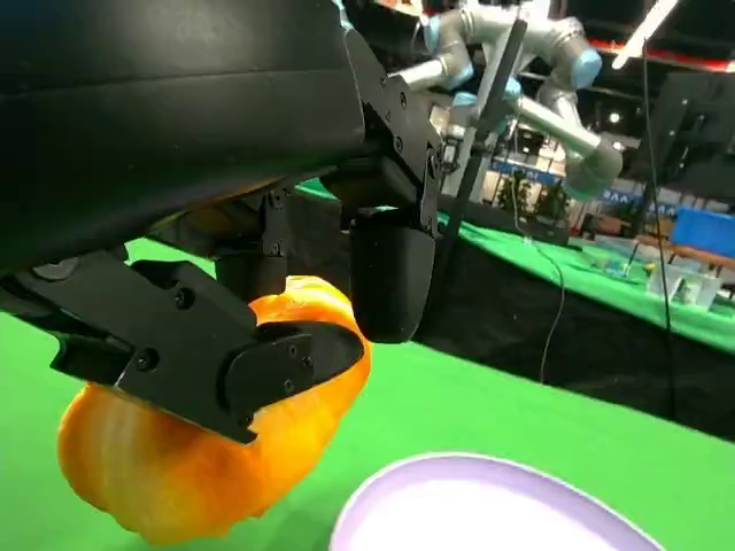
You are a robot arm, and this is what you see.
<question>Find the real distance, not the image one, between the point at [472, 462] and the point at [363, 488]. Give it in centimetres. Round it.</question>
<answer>9</answer>
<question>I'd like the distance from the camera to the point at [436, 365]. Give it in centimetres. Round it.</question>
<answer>49</answer>
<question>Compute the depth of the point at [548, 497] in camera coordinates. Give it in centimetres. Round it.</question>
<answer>28</answer>
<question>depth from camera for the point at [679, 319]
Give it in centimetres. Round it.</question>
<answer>77</answer>
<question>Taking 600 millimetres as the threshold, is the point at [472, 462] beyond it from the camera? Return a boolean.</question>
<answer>false</answer>
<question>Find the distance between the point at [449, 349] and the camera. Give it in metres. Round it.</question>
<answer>0.91</answer>
